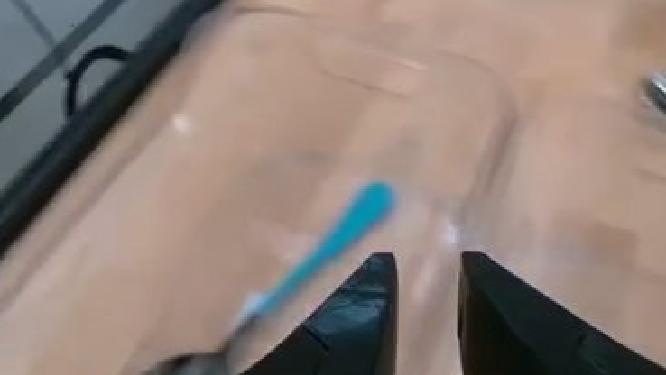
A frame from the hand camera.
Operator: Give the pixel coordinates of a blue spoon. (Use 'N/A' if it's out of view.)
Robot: [354, 220]
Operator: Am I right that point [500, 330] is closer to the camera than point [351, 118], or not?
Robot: Yes
